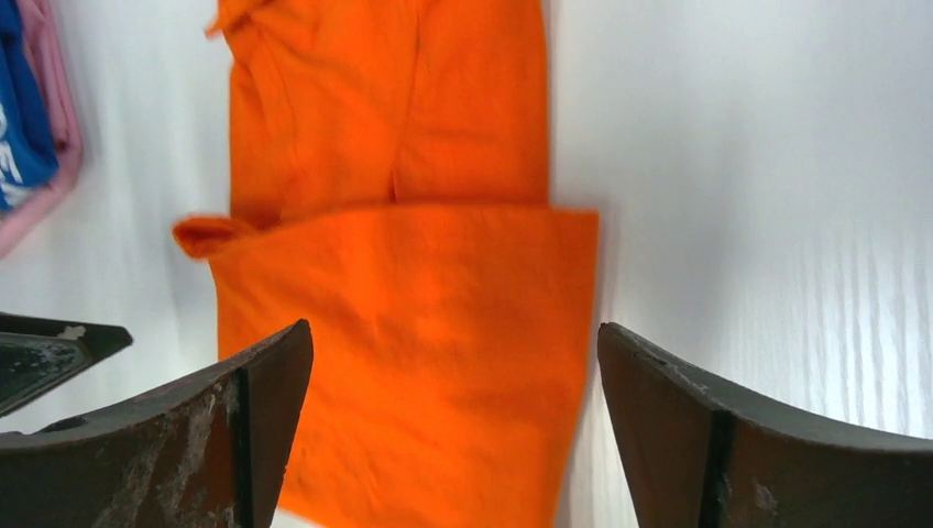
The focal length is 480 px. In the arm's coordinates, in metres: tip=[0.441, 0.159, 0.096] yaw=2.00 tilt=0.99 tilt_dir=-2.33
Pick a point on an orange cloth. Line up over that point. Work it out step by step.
Orange cloth: at (393, 237)
Going straight down, the gripper lands at: (534, 316)
Offset right in the image ≈ -0.069 m
Offset up in the image ≈ 0.036 m
Image right, in the arm's axes = (cos(yaw), sin(yaw)) = (cos(2.00), sin(2.00)) = (-0.416, 0.909)
Image up, in the arm's axes = (-sin(yaw), cos(yaw)) = (-0.909, -0.416)
Move = offset right × image right + offset up × image up = -0.069 × (-0.416, 0.909) + 0.036 × (-0.909, -0.416) = (-0.004, -0.078) m
New position = tip + move = (0.441, 0.159) + (-0.004, -0.078) = (0.437, 0.081) m
Length of the move = √((-0.004)² + (-0.078)²) = 0.078 m
Lined up to begin with (within 0.02 m)? 0.078 ≥ 0.02, so no
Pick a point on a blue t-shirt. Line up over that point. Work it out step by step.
Blue t-shirt: at (28, 145)
Going straight down, the gripper lands at: (534, 316)
Offset right in the image ≈ -0.408 m
Offset up in the image ≈ 0.118 m
Image right, in the arm's axes = (cos(yaw), sin(yaw)) = (cos(2.00), sin(2.00)) = (-0.416, 0.909)
Image up, in the arm's axes = (-sin(yaw), cos(yaw)) = (-0.909, -0.416)
Move = offset right × image right + offset up × image up = -0.408 × (-0.416, 0.909) + 0.118 × (-0.909, -0.416) = (0.062, -0.420) m
New position = tip + move = (0.441, 0.159) + (0.062, -0.420) = (0.503, -0.261) m
Length of the move = √(0.062² + (-0.420)²) = 0.425 m
Lined up to begin with (within 0.02 m)? 0.425 ≥ 0.02, so no
